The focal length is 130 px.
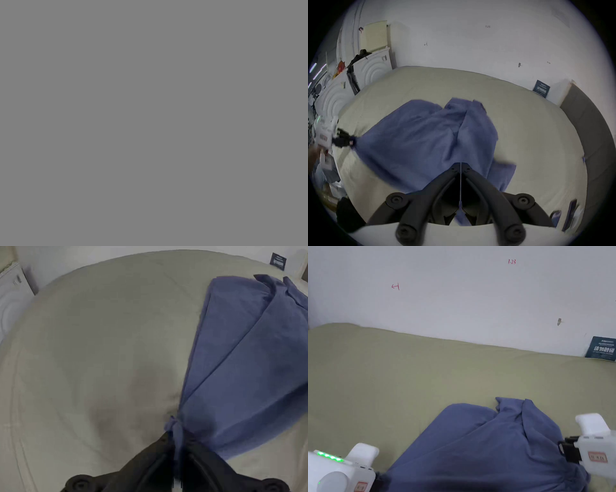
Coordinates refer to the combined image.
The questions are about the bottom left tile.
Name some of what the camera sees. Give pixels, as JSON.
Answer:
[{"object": "shirt", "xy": [259, 354]}]

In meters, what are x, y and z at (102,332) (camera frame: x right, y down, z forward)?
(-0.084, -0.058, 0.203)

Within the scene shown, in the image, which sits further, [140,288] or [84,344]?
[140,288]

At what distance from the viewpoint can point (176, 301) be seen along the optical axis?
22.4 cm

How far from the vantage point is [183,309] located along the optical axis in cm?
20.7

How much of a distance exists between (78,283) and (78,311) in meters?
0.287

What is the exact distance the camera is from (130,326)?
0.655ft

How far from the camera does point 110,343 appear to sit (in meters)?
0.187

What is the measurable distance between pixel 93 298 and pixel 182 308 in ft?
0.712

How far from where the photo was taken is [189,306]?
0.696 feet

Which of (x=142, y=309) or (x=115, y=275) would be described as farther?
(x=115, y=275)

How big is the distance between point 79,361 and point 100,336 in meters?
0.050

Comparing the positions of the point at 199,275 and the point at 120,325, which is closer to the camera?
the point at 120,325

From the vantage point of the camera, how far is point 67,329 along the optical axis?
0.754ft

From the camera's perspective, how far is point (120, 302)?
9.65 inches

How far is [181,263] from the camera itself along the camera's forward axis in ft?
1.238

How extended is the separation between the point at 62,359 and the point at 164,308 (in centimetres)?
18.7

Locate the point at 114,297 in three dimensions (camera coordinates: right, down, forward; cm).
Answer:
(-8.9, -15.2, 26.1)
